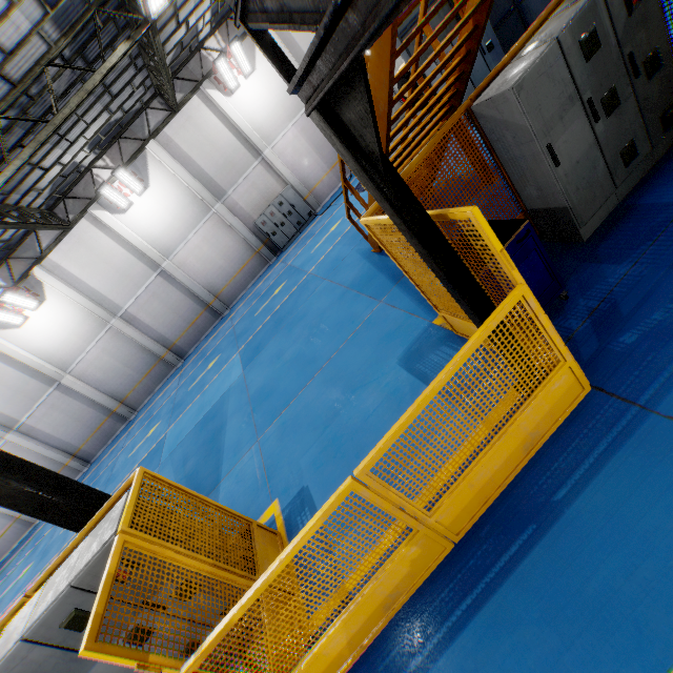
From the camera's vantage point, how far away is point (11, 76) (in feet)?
28.0

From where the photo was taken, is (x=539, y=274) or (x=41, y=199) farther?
(x=41, y=199)

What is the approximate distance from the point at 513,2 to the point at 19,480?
16.9 metres

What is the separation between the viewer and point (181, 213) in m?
17.5

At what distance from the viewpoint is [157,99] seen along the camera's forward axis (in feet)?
52.2

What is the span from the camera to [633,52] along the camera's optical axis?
3.83m

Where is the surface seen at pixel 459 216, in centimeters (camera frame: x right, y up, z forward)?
(90, 88, 246)

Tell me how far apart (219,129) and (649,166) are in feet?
59.3

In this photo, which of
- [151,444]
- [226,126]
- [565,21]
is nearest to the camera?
[565,21]

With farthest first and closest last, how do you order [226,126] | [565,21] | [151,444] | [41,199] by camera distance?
[226,126]
[41,199]
[151,444]
[565,21]

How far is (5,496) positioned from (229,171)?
1713 cm

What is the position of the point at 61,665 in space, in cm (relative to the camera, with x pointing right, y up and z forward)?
(-292, -349, 357)

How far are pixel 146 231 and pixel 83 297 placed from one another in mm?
4512

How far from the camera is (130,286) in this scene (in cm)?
1764

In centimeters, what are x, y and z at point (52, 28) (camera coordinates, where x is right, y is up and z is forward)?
(-717, 776, 848)

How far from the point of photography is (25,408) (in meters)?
17.6

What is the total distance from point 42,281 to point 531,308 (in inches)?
821

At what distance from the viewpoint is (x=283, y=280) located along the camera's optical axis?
14.9 metres

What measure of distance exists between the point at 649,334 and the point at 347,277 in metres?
7.20

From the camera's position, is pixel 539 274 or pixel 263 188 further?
pixel 263 188

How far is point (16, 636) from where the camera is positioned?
345 centimetres

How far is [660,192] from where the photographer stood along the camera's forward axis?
4.09 m

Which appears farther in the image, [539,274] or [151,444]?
[151,444]
